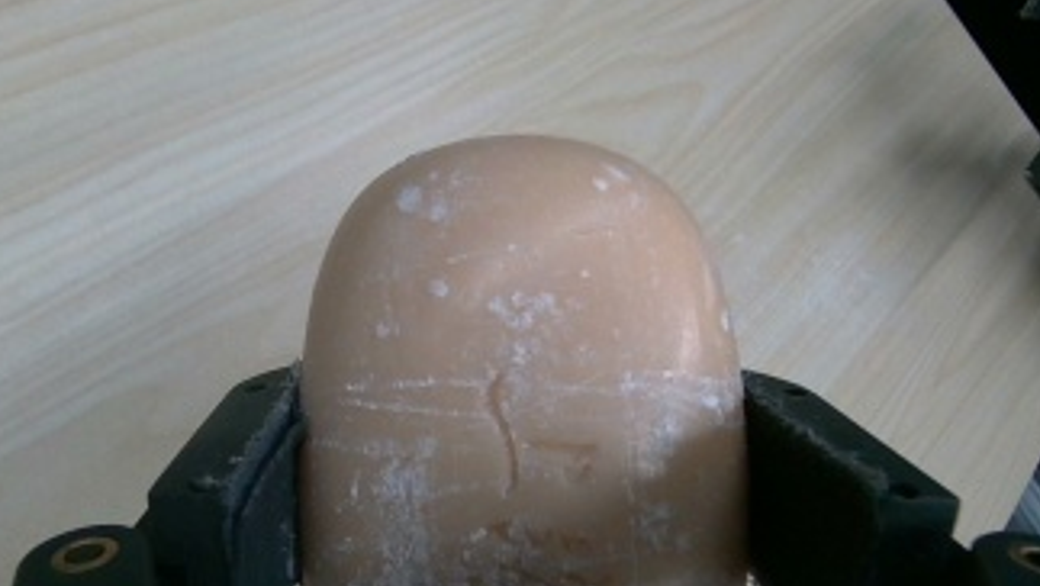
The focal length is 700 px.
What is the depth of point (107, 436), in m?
0.179
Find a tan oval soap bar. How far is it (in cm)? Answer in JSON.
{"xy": [526, 471], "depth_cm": 7.8}
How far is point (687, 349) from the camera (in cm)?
8.1
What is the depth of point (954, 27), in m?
0.397
